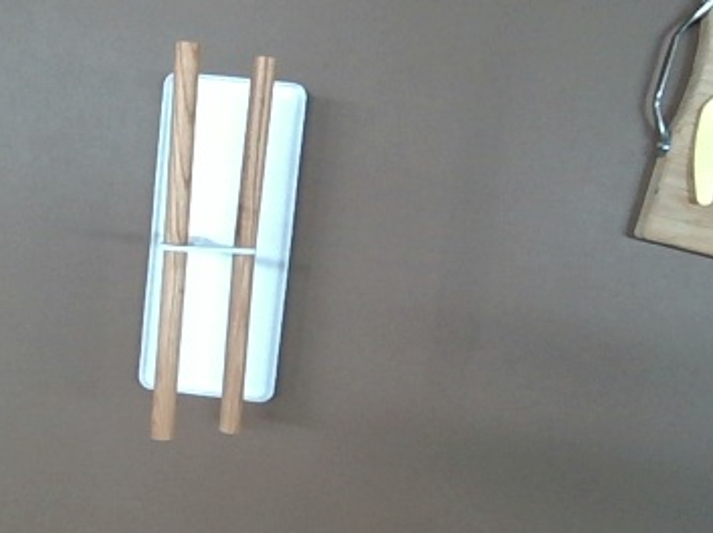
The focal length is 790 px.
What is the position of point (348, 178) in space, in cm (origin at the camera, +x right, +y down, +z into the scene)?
(-0.8, -6.5, 59.8)

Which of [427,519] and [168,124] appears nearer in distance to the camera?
[168,124]

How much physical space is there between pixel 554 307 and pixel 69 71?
40.8cm

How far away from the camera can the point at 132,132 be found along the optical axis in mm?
584

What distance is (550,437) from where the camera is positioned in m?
0.623

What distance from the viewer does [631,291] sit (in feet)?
2.034

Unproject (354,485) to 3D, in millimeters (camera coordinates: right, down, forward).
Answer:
(-2, 174, 614)

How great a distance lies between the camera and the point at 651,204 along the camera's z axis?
60.7 centimetres

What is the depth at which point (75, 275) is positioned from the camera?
0.587 meters

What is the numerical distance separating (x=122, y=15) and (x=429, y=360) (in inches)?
13.72

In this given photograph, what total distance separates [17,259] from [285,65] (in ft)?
0.831

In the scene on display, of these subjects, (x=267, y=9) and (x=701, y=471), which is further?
(x=701, y=471)

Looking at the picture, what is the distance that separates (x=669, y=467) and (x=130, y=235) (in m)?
0.456

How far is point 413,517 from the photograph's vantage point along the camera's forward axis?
0.619 metres

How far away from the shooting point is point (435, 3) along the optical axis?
59.5cm

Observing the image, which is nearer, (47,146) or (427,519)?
(47,146)

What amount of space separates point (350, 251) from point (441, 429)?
0.156m

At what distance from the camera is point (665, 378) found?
0.627 meters

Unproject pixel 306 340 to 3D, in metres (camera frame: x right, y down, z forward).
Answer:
(-0.040, 0.057, 0.604)

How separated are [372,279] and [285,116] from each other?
0.454 feet

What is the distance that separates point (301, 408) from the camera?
0.607 metres
